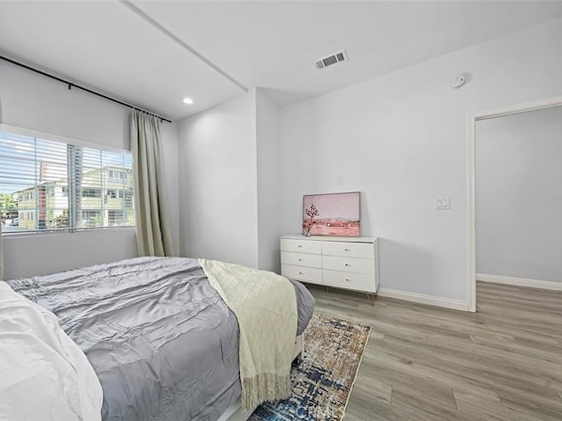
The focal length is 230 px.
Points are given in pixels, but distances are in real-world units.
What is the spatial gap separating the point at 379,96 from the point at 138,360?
11.2 ft

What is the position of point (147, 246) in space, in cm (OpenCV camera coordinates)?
(-199, 53, 328)

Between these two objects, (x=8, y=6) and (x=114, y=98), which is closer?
(x=8, y=6)

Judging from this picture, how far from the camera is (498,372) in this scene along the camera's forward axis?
1596 millimetres

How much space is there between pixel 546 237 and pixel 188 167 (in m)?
5.22

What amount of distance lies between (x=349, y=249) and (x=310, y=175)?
1228 millimetres

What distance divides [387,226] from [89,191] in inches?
153

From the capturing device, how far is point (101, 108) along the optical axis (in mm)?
2949

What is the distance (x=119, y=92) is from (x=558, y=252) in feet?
20.0

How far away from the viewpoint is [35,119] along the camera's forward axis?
2.38 m

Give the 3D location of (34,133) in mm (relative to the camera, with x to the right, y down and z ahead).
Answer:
(-2724, -849, 2376)

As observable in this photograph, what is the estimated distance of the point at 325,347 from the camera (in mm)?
1850

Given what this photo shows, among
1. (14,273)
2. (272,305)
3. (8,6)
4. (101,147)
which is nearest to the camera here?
(272,305)

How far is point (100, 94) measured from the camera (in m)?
2.87

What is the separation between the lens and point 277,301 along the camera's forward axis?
4.44 feet

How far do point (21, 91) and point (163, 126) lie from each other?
5.46 feet

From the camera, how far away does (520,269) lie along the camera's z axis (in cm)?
336

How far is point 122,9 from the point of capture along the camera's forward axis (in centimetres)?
180

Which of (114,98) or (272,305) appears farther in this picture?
(114,98)

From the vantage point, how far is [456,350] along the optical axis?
1.84 metres

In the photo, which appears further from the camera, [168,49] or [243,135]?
[243,135]

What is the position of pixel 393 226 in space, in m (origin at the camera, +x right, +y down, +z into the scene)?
(1.37, 0.20, 2.92)

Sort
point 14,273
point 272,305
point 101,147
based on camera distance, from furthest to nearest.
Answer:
point 101,147 > point 14,273 > point 272,305
